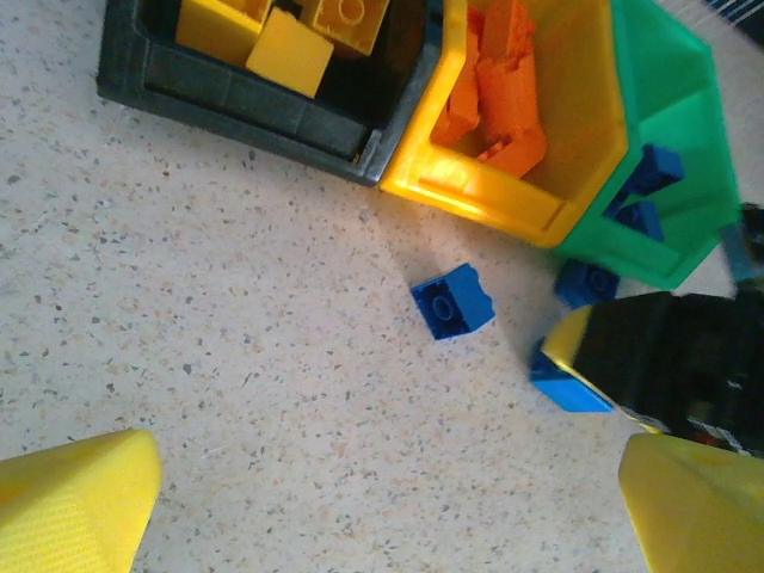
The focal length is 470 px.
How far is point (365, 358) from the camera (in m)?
0.230
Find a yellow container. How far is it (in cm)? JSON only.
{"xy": [537, 208], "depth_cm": 25.6}
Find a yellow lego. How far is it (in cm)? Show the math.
Position in the image: (290, 56)
Edge pixels: (259, 37), (325, 69)
Apparent size = sqrt((325 - 259)^2 + (69 - 37)^2) = 73 px
Actual size: about 3.1 cm
Depth = focal length * actual size / apparent size = 470 * 3.1 / 73 = 20.0 cm
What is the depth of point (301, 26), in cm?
21.4
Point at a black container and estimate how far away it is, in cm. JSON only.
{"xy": [346, 131], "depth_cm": 20.7}
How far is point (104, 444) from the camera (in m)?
0.081
